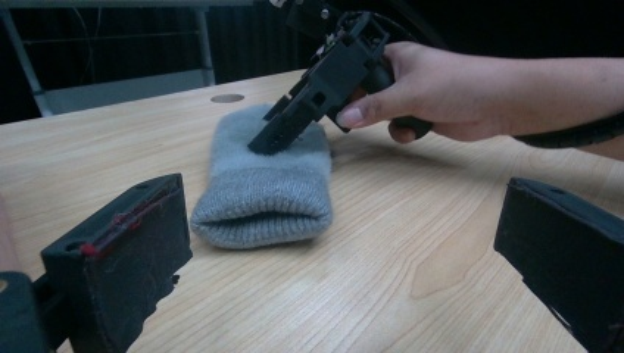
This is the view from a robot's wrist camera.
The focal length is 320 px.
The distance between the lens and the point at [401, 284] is 0.172 m.
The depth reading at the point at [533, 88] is 0.215 m.
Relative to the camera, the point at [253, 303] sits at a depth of 0.161 m.
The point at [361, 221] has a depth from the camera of 0.222 m.
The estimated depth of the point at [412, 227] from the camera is 0.215 m.
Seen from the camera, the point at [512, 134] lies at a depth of 0.242 m.
